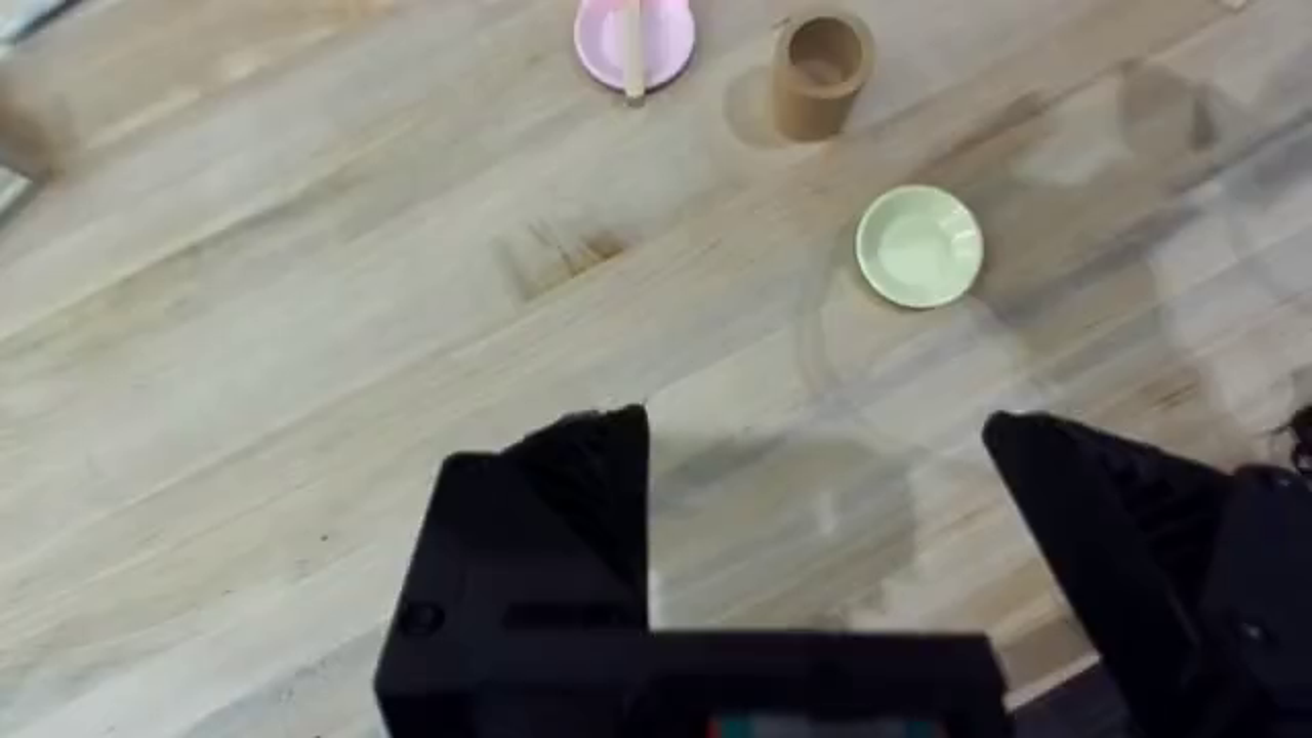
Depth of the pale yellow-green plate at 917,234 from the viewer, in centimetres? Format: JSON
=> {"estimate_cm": 47.9}
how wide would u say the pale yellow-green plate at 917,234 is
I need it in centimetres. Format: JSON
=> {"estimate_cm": 7.8}
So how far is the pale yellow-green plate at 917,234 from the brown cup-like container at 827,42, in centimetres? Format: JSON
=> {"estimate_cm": 13.2}
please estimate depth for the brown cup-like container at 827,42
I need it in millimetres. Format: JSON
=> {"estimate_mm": 455}
